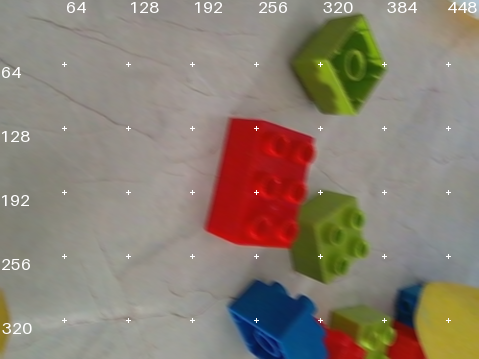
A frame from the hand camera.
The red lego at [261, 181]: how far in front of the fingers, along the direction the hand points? 6.5cm.
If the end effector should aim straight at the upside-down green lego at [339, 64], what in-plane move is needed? Right 5.6cm; up 2.8cm.
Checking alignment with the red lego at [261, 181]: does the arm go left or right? Right.
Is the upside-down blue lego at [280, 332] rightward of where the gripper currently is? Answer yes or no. Yes.
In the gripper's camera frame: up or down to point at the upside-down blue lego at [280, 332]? Down.
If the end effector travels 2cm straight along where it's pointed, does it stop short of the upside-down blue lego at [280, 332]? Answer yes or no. Yes.
